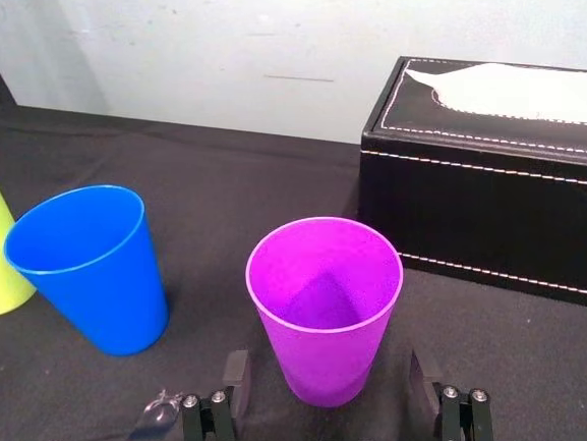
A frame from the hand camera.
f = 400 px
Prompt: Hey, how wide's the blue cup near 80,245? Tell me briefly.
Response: The real-world width of the blue cup near 80,245 is close to 5.9 cm.

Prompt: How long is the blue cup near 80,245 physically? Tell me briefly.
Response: Measured end to end, the blue cup near 80,245 is approximately 9.1 cm.

